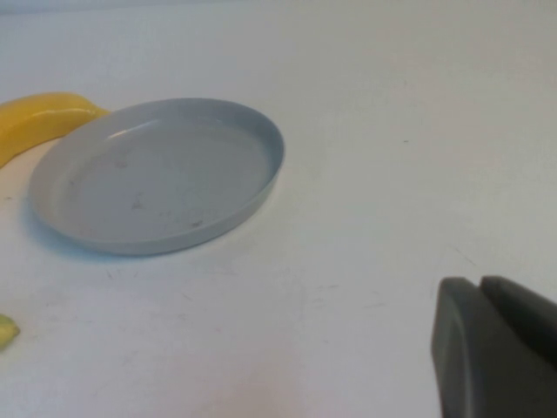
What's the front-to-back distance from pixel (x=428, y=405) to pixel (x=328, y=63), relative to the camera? 32.4 cm
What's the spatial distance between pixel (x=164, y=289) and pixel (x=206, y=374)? 7.1 cm
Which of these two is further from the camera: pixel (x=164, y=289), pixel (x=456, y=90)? pixel (x=456, y=90)
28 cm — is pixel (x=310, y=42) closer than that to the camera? nope
